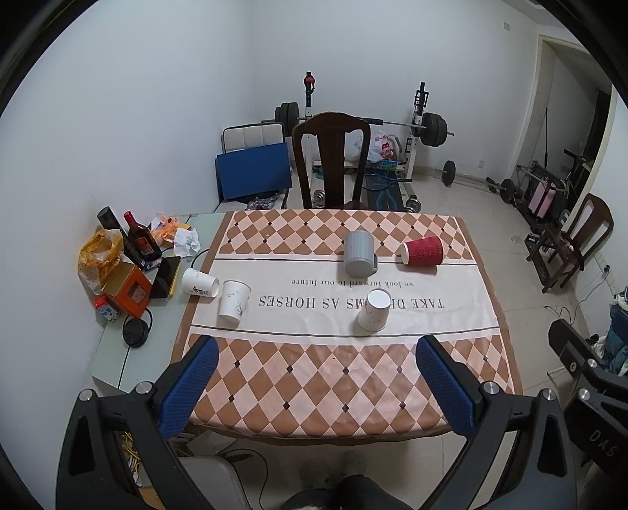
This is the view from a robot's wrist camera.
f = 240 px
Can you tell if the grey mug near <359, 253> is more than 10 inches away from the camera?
Yes.

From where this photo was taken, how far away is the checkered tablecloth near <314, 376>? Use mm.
427 millimeters.

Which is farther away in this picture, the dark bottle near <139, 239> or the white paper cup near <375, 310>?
The dark bottle.

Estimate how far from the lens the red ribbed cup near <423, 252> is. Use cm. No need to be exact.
56 centimeters.

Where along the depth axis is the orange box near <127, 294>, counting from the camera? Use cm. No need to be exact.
46 centimeters.

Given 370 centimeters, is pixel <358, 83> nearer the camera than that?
Yes.

